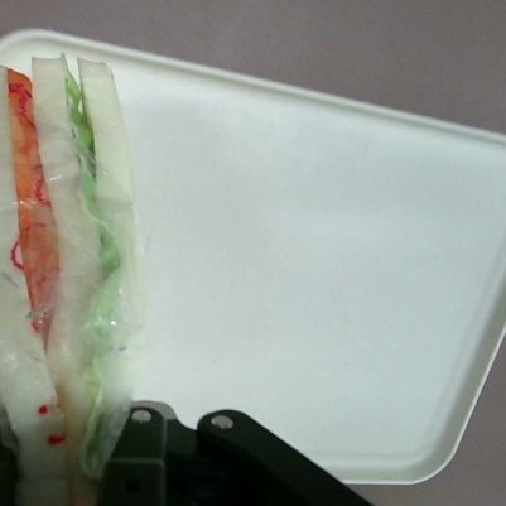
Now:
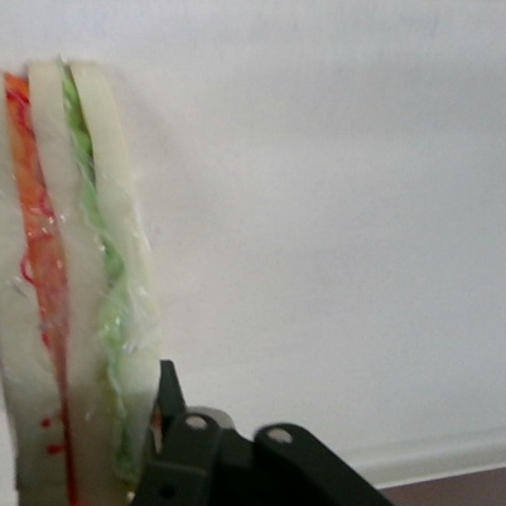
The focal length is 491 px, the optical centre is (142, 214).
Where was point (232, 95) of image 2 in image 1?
[219, 163]
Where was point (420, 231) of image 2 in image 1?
[339, 287]
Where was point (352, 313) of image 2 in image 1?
[279, 339]
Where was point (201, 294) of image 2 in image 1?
[170, 303]
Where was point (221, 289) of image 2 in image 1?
[185, 302]
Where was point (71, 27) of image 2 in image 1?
[116, 97]
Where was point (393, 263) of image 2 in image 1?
[315, 306]
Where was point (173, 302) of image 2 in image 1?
[148, 304]
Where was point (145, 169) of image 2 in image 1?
[147, 204]
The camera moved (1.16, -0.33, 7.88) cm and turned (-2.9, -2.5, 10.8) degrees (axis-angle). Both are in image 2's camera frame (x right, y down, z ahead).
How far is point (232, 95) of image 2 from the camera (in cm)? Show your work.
In image 1: (219, 163)
Lens distortion: small
Corrected for the turn = (219, 163) rotated by (2.9, 2.5, -10.8) degrees = (228, 122)
Parallax in y = 122 - 95 = 27 px
Pixels from centre = 122 - 214 = -92 px
Depth = (focal length * move down - pixels from centre * move ahead) / parallax = (491 * (-0.33) - (-92) * 7.88) / 27 = (-162.03 - (-724.96)) / 27 = 562.93 / 27 = 20.8 cm
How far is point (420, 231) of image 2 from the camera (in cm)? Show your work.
In image 1: (339, 287)
Lens distortion: small
Corrected for the turn = (339, 287) rotated by (2.9, 2.5, -10.8) degrees = (371, 222)
Parallax in x = 371 - 420 = -49 px
Pixels from centre = 371 - 142 = 229 px
Depth = (focal length * move right - pixels from centre * move ahead) / parallax = (491 * 1.16 - 229 * 7.88) / (-49) = (569.56 - 1804.52) / (-49) = -1234.96 / (-49) = 25.2 cm
